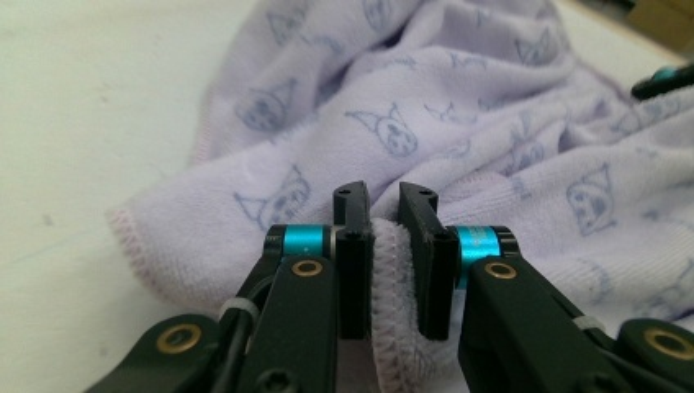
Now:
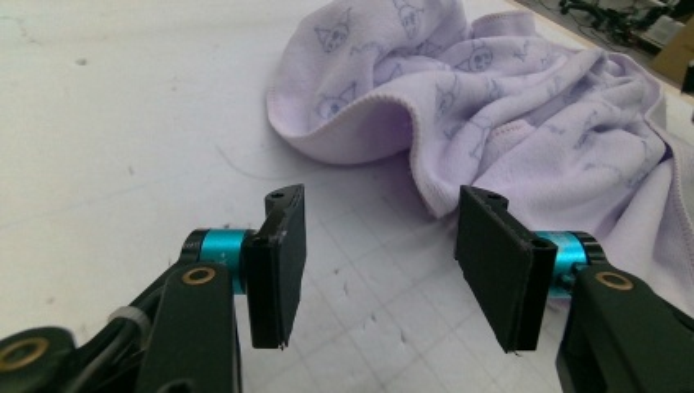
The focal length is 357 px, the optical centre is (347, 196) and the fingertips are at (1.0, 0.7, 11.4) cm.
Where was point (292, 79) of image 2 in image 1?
[235, 77]
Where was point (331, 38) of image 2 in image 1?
[285, 27]
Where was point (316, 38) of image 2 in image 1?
[268, 26]
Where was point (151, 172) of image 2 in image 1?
[75, 221]
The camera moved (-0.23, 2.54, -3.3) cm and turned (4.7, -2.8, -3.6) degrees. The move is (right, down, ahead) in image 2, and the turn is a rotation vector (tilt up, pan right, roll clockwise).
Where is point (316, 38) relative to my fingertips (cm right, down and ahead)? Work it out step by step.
In image 1: (268, 26)
Lens distortion: small
Without the rotation = (268, 26) rotated by (-4.7, 2.8, 3.6) degrees = (298, 58)
Shift in y = 58 - 38 = 20 px
Pixels from centre = 58 - 196 = -138 px
Depth = (focal length · move down - pixels from centre · move ahead) / shift = (357 · 2.54 - (-138) · (-3.3)) / 20 = (906.78 - 455.4) / 20 = 451.38 / 20 = 22.6 cm
Right of the camera = (x - centre x) · depth / focal length = (316 - 347) · 22.6 / 357 = -2.0 cm
Down from the camera = (y - centre y) · depth / focal length = (38 - 196) · 22.6 / 357 = -10.0 cm
Offset = (right, down, depth) - fingertips = (-2.0, -10.0, 22.6) - (1.0, 0.7, 11.4) = (-3.0, -10.7, 11.2) cm
Between the fingers? no
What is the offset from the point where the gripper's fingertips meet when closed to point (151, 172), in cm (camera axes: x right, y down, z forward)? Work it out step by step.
In image 1: (75, 221)
Lens distortion: small
Without the rotation = (75, 221) rotated by (-4.7, 2.8, 3.6) degrees = (98, 233)
Shift in y = 233 - 172 = 61 px
Pixels from centre = 233 - 196 = 37 px
Depth = (focal length · move down - pixels from centre · move ahead) / shift = (357 · 2.54 - 37 · (-3.3)) / 61 = (906.78 - (-122.1)) / 61 = 1028.88 / 61 = 16.9 cm
Right of the camera = (x - centre x) · depth / focal length = (151 - 347) · 16.9 / 357 = -9.3 cm
Down from the camera = (y - centre y) · depth / focal length = (172 - 196) · 16.9 / 357 = -1.1 cm
Offset = (right, down, depth) - fingertips = (-9.3, -1.1, 16.9) - (1.0, 0.7, 11.4) = (-10.3, -1.8, 5.5) cm
Between the fingers? no
